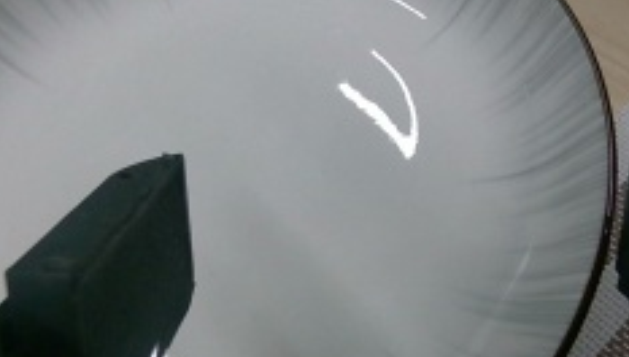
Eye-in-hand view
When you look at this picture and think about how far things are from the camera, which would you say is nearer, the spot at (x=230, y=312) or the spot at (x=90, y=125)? The spot at (x=230, y=312) is in front.
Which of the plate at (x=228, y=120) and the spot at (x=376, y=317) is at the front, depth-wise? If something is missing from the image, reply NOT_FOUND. The spot at (x=376, y=317).
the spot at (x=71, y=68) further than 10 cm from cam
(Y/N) Y
